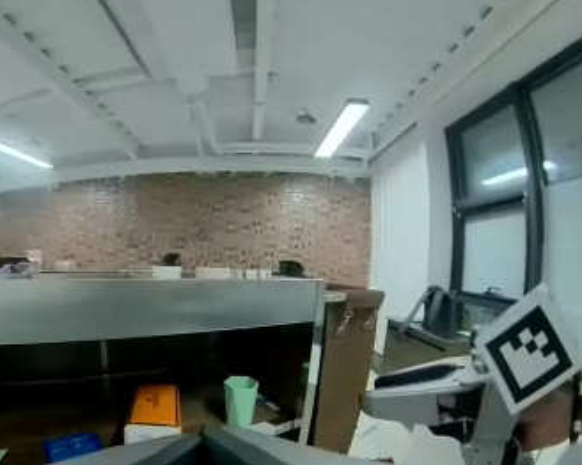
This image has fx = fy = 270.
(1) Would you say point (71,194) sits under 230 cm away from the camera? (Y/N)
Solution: N.
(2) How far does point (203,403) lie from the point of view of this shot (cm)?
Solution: Depth: 51.2 cm.
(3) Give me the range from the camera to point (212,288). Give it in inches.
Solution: 14.2 in.
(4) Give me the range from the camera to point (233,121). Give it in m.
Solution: It's 3.175 m away.
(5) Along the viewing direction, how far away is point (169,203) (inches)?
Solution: I'd estimate 145.4 in.
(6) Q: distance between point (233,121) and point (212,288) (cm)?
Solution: About 318.9 cm.
